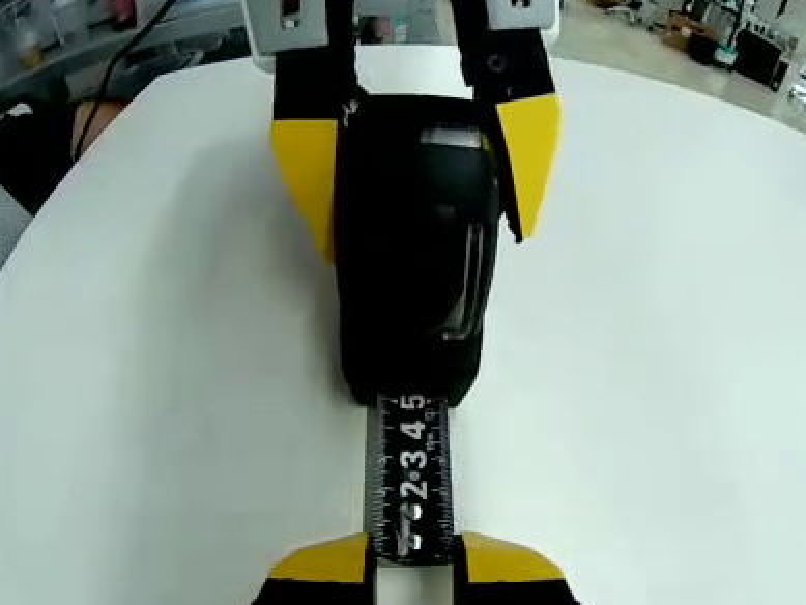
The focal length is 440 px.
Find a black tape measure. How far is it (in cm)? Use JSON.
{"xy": [411, 523], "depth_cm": 11.9}
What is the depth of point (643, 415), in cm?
15.5
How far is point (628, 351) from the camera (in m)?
0.17
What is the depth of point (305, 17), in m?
0.10
